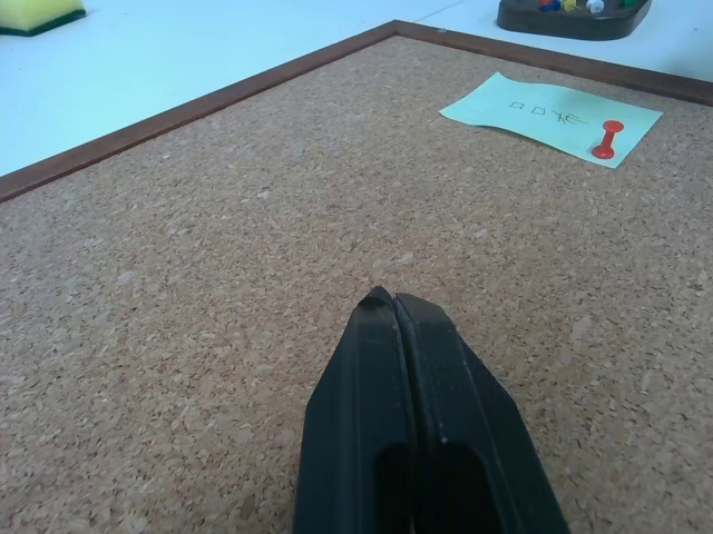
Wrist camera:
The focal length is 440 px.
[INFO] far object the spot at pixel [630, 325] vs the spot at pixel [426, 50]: the spot at pixel [426, 50]
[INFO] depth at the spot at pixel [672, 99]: 0.189 m
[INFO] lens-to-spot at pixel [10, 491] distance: 0.091 m
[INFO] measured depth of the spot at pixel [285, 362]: 0.108 m
